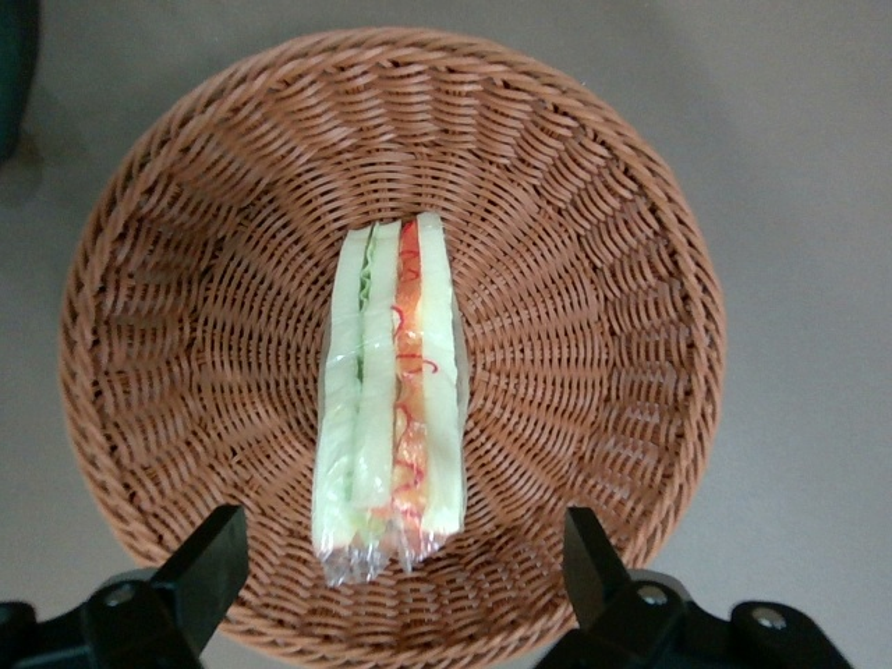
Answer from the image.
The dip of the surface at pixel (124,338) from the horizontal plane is 59°.
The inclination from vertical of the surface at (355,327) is 41°.
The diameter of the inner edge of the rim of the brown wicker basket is 27 cm.
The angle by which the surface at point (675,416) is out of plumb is 24°.
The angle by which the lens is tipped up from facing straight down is 7°.
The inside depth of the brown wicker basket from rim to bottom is 5 cm.
